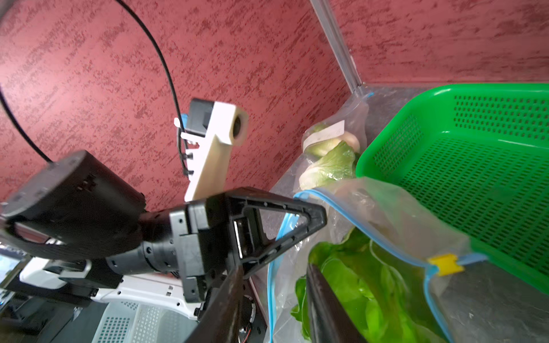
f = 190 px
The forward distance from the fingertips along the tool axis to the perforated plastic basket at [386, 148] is 34cm.
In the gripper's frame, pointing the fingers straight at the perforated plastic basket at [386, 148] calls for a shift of 25cm to the right and 6cm down.
